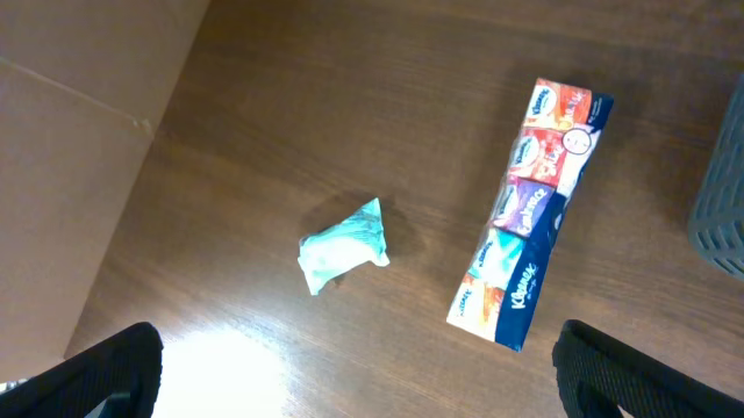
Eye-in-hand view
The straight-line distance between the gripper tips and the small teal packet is 33.6 centimeters.
